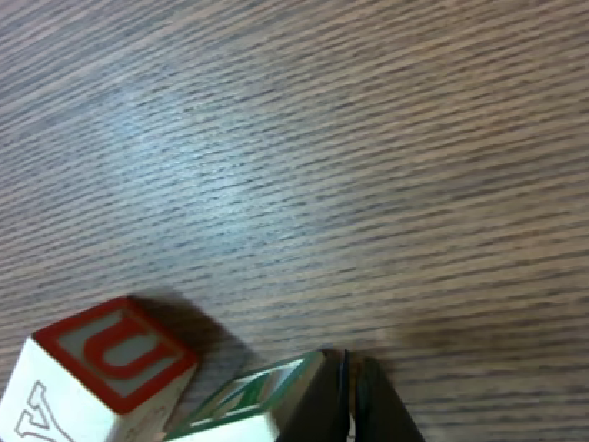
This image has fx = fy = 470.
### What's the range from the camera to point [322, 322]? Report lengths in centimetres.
11.4 centimetres

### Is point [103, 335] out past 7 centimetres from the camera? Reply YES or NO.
YES

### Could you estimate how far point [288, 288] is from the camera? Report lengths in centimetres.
11.7 centimetres

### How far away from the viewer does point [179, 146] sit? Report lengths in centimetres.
12.3 centimetres

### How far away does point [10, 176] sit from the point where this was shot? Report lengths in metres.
0.150 metres

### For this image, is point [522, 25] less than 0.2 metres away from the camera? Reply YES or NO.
YES

